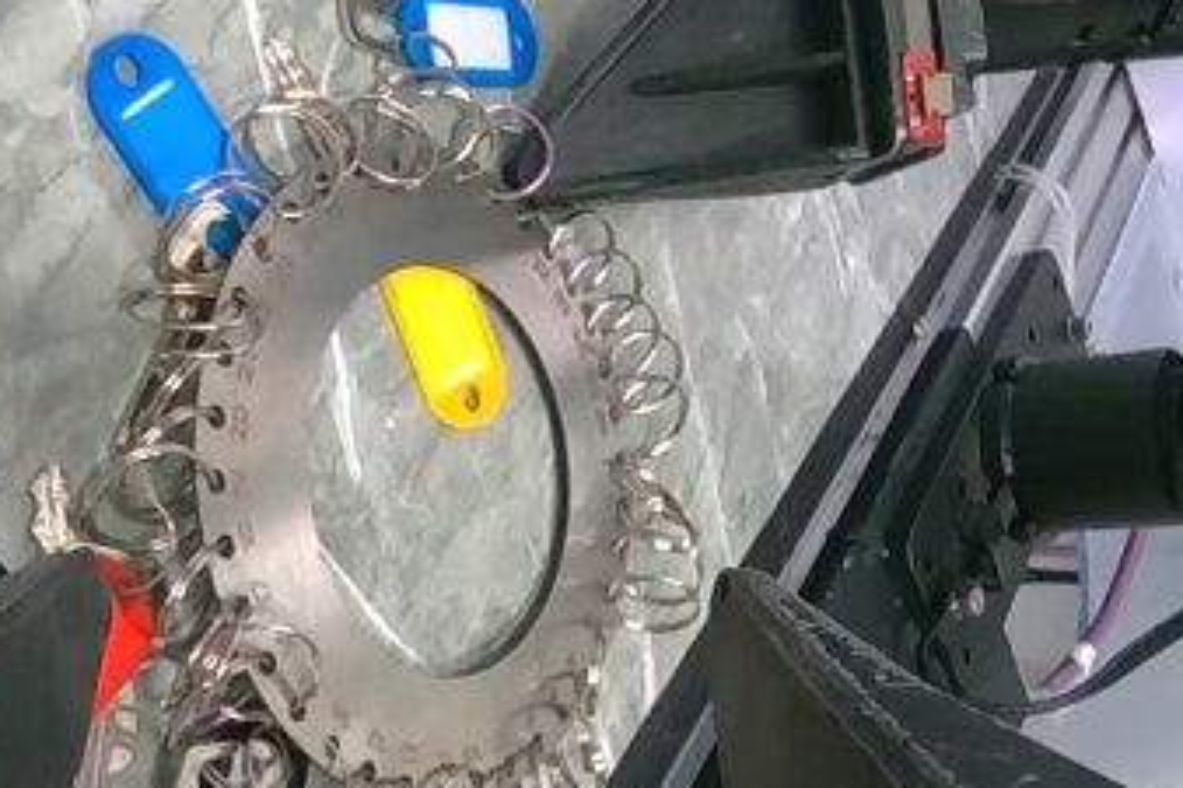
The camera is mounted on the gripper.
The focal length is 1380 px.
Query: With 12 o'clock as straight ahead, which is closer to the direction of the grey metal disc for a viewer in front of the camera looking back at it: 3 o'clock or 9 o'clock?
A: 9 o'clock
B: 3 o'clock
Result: B
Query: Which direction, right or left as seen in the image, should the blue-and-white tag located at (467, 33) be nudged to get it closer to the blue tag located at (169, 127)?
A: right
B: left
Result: B
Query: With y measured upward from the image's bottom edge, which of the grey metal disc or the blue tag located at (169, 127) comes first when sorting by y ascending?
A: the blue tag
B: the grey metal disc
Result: B
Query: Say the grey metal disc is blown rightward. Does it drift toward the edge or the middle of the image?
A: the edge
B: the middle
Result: B
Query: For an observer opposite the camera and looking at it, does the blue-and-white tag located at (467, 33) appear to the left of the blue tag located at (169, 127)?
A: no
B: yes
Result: B
